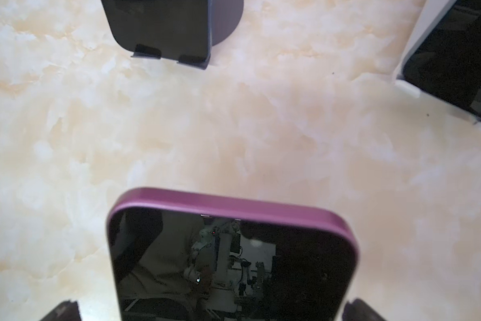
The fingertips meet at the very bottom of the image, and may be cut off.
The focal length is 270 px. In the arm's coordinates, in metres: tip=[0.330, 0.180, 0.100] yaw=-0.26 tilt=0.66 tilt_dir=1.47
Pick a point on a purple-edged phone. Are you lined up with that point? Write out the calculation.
Purple-edged phone: pixel (231, 296)
Spot straight below the gripper: (206, 316)
Offset right in the image ≈ 0.009 m
Offset up in the image ≈ 0.010 m
Image right, in the arm's axes = (cos(yaw), sin(yaw)) = (cos(-0.26), sin(-0.26)) = (0.966, -0.257)
Image up, in the arm's axes = (-sin(yaw), cos(yaw)) = (0.257, 0.966)
Move = offset right * image right + offset up * image up = 0.009 * (0.966, -0.257) + 0.010 * (0.257, 0.966) = (0.011, 0.007) m
New position = tip + move = (0.330, 0.180) + (0.011, 0.007) = (0.341, 0.187) m
Distance to move = sqrt(0.011^2 + 0.007^2) = 0.013 m
Lined up (within 0.02 m)? 0.013 < 0.02, so yes
